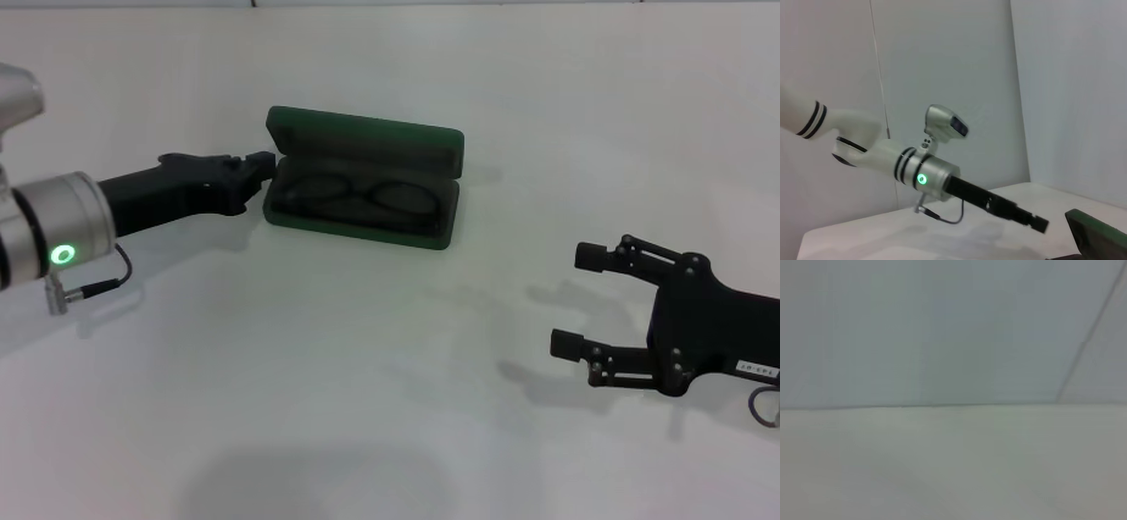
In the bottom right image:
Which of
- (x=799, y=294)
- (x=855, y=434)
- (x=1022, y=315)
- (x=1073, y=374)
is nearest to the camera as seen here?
(x=799, y=294)

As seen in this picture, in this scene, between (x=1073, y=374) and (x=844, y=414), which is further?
(x=1073, y=374)

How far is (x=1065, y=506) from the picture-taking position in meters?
0.42

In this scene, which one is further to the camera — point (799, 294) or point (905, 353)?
point (905, 353)

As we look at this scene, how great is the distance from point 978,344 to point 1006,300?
0.04 m

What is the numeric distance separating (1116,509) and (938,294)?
0.684 feet

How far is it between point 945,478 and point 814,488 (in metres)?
0.10

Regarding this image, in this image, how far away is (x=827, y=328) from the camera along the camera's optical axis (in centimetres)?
36.8

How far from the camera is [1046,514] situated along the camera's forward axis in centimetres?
40.1

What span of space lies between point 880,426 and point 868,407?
2.3 cm

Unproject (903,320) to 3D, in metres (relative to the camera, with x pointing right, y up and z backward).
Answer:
(-0.034, 0.048, -0.404)

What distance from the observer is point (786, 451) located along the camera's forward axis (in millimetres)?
343

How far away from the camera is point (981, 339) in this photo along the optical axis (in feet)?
1.53

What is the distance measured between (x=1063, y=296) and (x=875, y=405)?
7.43 inches

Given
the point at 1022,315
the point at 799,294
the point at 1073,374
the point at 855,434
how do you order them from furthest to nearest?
the point at 1073,374 → the point at 1022,315 → the point at 855,434 → the point at 799,294

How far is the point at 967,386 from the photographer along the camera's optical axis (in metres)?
0.49

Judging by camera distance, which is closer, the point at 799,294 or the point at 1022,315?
the point at 799,294

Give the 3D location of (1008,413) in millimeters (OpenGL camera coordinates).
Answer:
(49, -21, -527)

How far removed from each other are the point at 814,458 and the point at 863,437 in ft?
0.17

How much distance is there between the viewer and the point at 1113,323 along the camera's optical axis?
22.72 inches

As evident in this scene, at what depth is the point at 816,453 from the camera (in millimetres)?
353

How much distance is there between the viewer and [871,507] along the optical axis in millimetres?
328

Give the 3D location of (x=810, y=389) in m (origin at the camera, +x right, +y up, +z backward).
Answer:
(-0.095, 0.000, -0.386)
